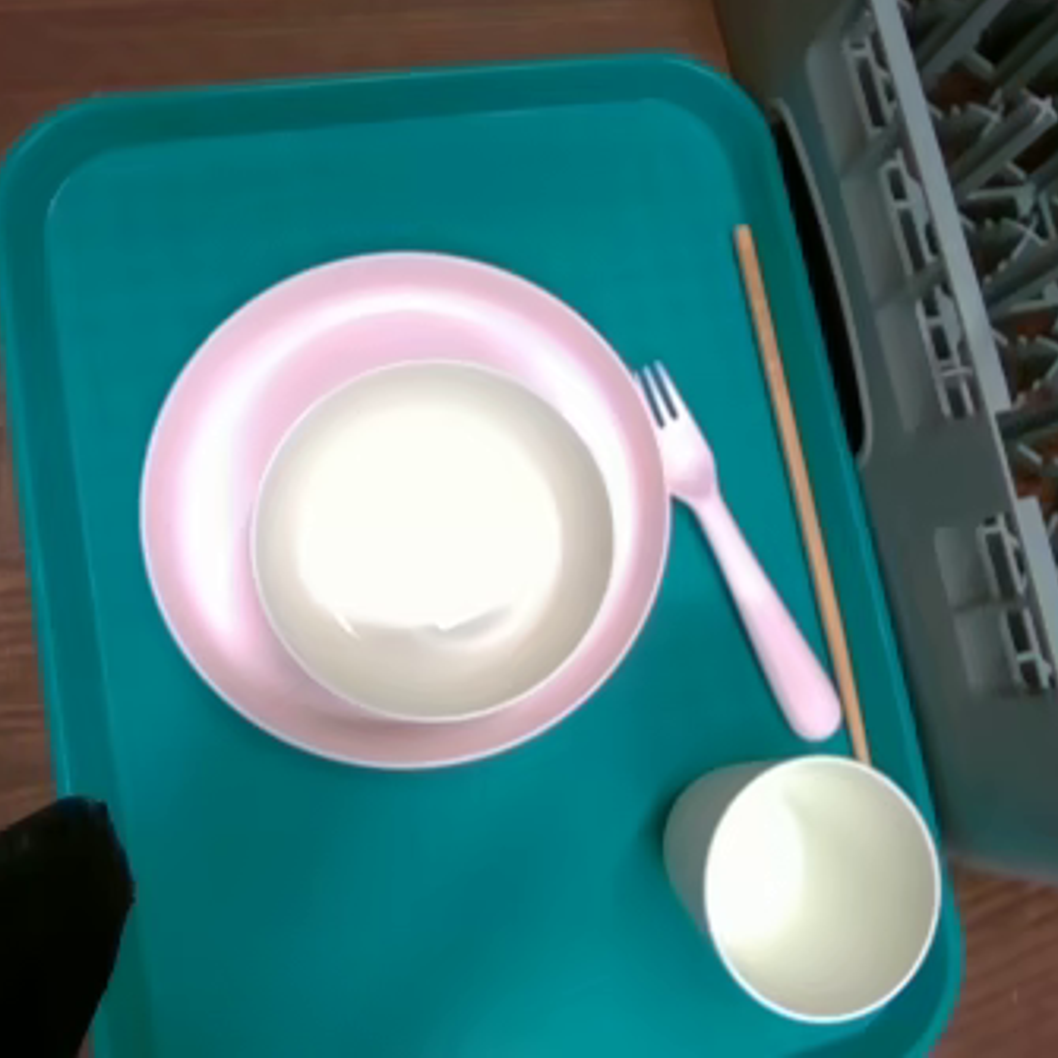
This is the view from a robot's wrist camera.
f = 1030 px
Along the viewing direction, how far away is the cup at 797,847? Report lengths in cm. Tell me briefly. Somewhere near 37.0cm.
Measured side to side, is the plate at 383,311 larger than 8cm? yes
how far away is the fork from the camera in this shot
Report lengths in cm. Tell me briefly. Depth: 39.8cm.
